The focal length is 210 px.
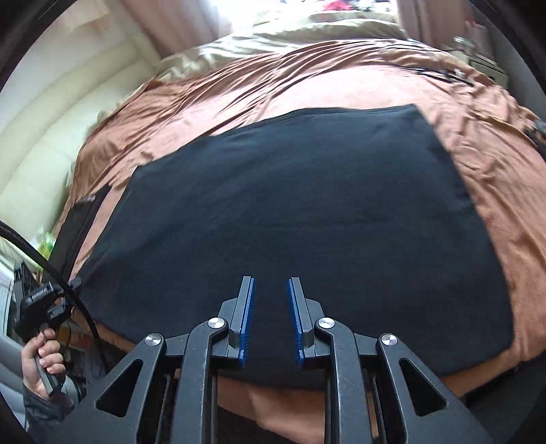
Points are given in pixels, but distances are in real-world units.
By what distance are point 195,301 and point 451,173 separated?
36.1 centimetres

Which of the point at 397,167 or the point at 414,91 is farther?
the point at 414,91

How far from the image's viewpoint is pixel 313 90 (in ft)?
1.505

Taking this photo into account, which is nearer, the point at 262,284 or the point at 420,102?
the point at 262,284

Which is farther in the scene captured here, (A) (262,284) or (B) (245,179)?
(B) (245,179)

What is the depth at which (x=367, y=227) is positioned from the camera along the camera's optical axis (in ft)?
0.694

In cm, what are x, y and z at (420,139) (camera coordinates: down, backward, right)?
(-14.4, -25.5, 23.3)

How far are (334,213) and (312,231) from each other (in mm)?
32

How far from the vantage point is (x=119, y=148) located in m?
0.645

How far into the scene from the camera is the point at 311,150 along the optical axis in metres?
0.312

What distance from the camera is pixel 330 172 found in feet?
0.891

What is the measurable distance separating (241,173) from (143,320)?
26.1cm

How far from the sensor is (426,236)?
18.1 centimetres

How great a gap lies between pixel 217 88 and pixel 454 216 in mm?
835

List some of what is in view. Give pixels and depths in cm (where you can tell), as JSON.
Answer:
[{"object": "black cable", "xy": [61, 280]}, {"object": "rumpled brown sheet", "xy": [306, 75], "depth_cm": 52.9}, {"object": "dark navy garment", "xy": [289, 212], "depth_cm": 25.8}]

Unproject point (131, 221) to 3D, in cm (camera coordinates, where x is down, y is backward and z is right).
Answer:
(-2.0, -36.8, -27.6)

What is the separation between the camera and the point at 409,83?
0.382 meters

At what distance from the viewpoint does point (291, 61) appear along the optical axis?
0.607m
